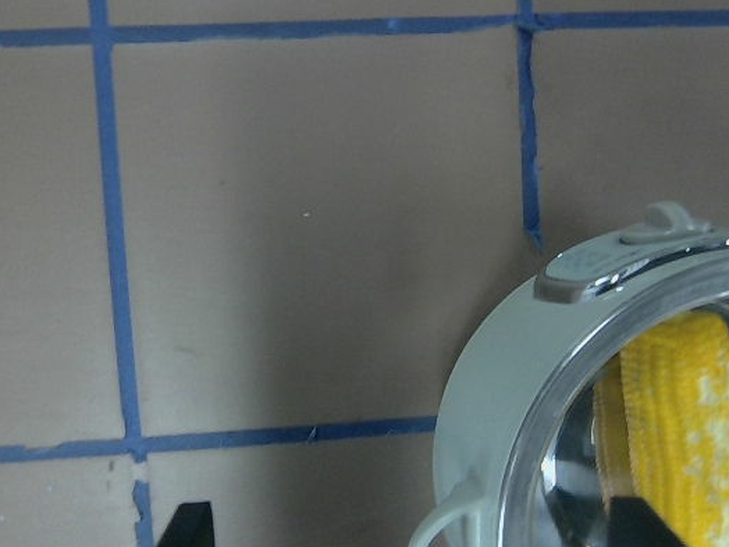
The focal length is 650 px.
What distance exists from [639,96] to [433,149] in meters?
0.130

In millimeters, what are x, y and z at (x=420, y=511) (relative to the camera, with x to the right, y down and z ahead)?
(34, 145, 392)

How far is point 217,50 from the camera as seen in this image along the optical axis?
37.2 centimetres

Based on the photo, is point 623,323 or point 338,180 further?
point 338,180

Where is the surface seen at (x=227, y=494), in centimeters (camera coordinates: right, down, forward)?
(-8.2, 13.2, 38.2)

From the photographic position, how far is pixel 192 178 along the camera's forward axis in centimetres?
37.4

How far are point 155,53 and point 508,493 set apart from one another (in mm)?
299

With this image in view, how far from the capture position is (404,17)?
380 millimetres

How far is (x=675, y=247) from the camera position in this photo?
0.914 ft

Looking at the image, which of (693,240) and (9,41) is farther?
(9,41)

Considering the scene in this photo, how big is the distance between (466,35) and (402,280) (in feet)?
0.489

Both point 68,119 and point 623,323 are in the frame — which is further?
point 68,119

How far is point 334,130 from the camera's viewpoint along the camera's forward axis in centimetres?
37.9

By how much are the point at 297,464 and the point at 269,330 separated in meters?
0.082

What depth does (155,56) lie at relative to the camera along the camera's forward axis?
369 millimetres

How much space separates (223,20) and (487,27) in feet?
0.505

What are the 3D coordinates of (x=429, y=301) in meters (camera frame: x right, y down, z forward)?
(0.039, 0.017, 0.387)

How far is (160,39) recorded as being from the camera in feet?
1.211

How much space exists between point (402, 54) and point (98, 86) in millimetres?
176

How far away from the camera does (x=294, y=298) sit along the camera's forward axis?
1.249ft

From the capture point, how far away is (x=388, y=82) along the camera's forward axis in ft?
1.248
